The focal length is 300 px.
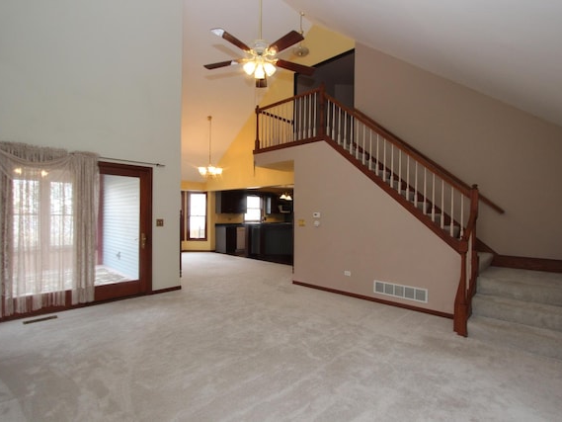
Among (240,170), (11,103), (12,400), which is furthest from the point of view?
(240,170)

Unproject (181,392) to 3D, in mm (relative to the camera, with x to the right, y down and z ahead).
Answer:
(-775, 1415, 2322)

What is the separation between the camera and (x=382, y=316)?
3.99m

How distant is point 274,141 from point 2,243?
202 inches

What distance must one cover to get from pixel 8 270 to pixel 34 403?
7.61ft

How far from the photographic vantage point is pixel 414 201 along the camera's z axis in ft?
15.5

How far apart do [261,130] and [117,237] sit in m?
4.08

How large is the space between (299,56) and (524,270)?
6.23 meters

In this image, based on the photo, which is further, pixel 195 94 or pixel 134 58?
pixel 195 94

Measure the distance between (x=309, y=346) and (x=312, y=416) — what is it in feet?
3.48

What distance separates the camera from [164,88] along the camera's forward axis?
5.21m

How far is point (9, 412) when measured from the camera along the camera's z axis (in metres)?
2.11

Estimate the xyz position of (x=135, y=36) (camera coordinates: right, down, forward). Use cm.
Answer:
(-234, -282, 483)

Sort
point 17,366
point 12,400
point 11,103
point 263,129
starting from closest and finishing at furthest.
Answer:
point 12,400 < point 17,366 < point 11,103 < point 263,129

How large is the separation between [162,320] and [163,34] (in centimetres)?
467

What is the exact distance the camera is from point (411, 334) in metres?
3.41

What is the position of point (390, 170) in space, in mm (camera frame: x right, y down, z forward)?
(2022, -745, 5416)

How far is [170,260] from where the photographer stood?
17.5 feet

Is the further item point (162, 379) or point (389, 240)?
point (389, 240)

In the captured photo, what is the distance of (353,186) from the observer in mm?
4954

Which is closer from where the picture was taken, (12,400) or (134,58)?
(12,400)

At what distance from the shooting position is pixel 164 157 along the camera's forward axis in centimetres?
524

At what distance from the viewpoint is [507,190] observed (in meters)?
4.59
